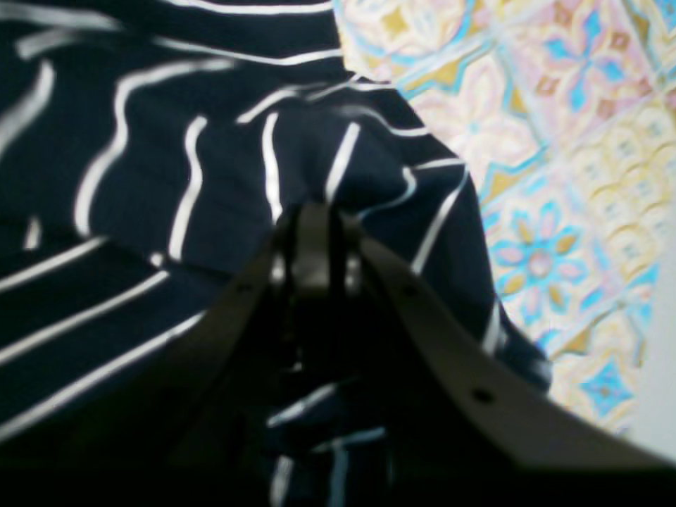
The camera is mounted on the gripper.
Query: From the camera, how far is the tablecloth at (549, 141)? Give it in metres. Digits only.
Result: 0.240
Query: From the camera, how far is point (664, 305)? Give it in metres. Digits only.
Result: 0.262
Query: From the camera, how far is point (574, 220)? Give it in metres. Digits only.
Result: 0.244
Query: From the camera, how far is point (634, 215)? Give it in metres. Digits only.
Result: 0.256
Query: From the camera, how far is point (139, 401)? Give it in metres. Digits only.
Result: 0.055
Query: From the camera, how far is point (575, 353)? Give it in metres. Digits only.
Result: 0.244
